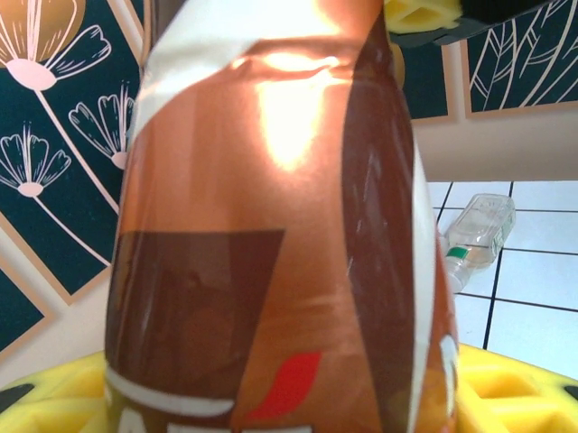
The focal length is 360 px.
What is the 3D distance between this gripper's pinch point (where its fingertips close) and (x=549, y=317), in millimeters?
430

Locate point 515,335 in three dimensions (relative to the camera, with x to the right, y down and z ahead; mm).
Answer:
(254, 130, 394)

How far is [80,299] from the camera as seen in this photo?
56.1 centimetres

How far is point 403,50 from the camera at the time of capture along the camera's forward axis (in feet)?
2.21

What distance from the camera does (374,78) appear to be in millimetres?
55

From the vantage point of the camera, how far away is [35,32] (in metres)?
0.50

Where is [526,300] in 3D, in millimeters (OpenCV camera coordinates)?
(288, 99, 425)

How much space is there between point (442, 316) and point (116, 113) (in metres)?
0.65

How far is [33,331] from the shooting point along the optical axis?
0.51 meters

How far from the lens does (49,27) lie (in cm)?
51.0

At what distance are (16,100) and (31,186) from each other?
0.12 meters

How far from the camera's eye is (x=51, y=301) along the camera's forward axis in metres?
0.53

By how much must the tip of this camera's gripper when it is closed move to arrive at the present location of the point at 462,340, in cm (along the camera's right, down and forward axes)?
(20.1, 10.7, 31.5)

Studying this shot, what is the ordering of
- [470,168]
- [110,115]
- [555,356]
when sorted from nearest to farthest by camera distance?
[555,356] < [110,115] < [470,168]

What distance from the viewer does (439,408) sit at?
2.26 inches

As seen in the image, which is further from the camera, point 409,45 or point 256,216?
point 409,45

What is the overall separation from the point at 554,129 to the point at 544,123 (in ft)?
0.06

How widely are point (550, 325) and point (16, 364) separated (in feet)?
2.24

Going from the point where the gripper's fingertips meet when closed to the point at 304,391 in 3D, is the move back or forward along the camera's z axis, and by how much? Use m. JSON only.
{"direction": "back", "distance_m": 0.046}

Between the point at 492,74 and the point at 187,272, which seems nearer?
the point at 187,272

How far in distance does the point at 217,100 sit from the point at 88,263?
60.9cm

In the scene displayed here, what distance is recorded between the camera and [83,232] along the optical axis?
0.56 meters

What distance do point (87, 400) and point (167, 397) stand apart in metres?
0.02

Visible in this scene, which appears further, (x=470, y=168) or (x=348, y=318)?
(x=470, y=168)

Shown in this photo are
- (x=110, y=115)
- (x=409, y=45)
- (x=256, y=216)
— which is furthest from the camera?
(x=110, y=115)

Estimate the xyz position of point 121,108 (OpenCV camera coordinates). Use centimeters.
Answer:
(-28.2, -18.7, 60.2)

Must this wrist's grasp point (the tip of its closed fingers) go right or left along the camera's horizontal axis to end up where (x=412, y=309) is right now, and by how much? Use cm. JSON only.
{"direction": "right", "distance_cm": 1.8}
